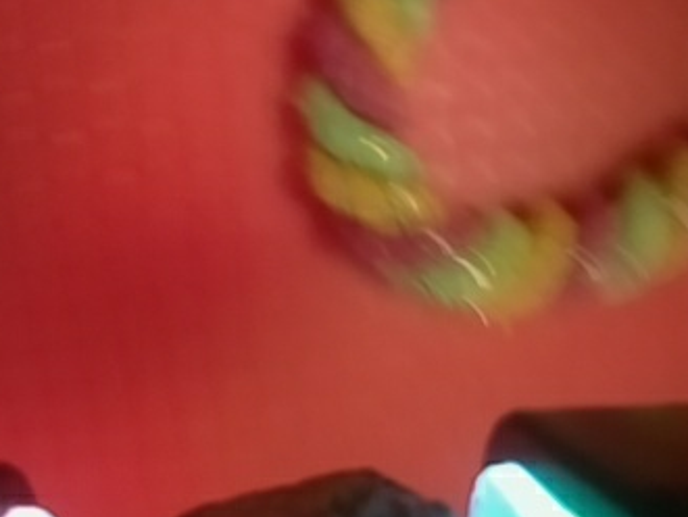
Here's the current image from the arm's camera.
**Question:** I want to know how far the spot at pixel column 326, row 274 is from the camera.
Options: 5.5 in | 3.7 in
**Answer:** 5.5 in

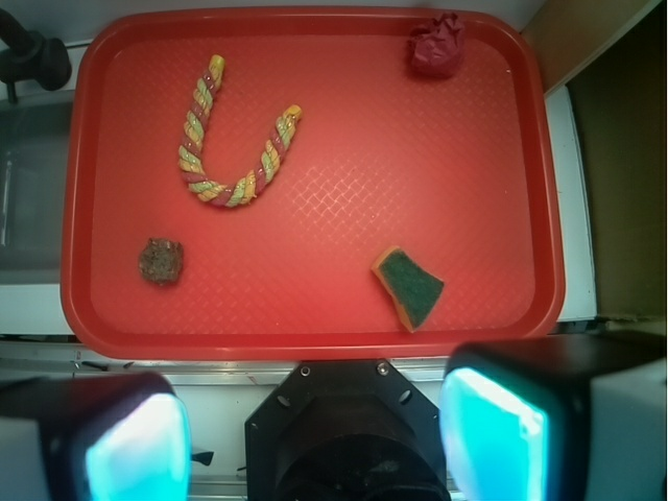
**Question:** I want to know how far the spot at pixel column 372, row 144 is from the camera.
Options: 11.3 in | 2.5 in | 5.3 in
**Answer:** 11.3 in

